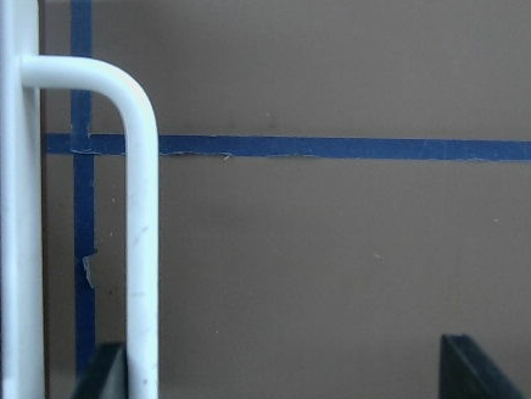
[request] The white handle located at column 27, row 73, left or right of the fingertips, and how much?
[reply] Measured left/right from the fingertips, the white handle located at column 27, row 73 sits 6.7 cm to the left.
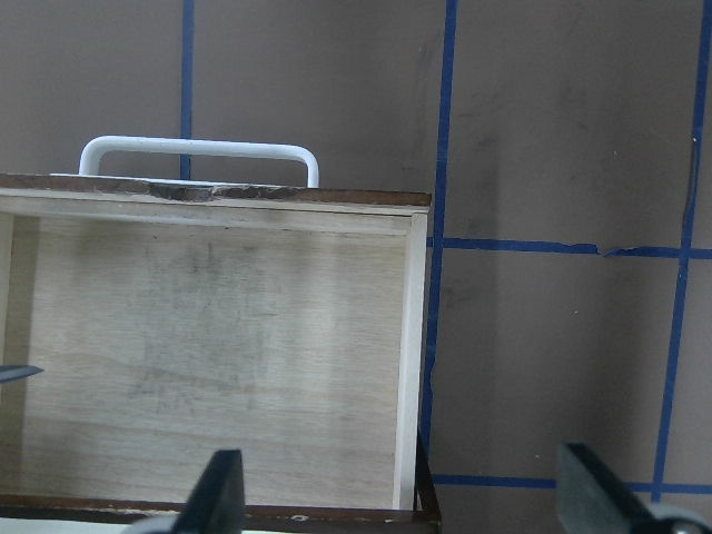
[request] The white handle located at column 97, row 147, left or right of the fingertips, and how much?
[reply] Measured left/right from the fingertips, the white handle located at column 97, row 147 sits 19.2 cm to the left.
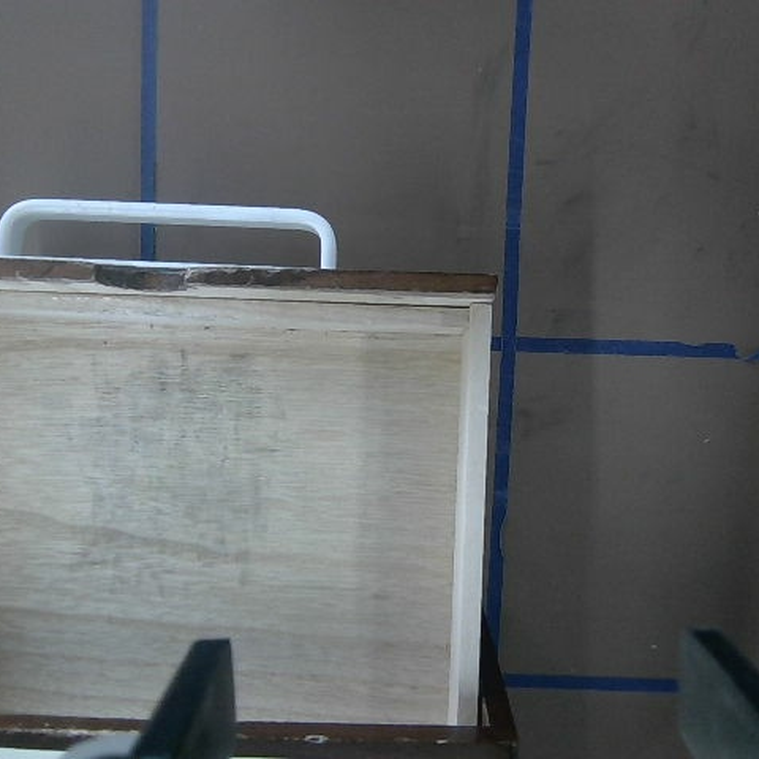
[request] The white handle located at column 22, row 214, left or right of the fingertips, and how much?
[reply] Measured left/right from the fingertips, the white handle located at column 22, row 214 sits 19.2 cm to the left.
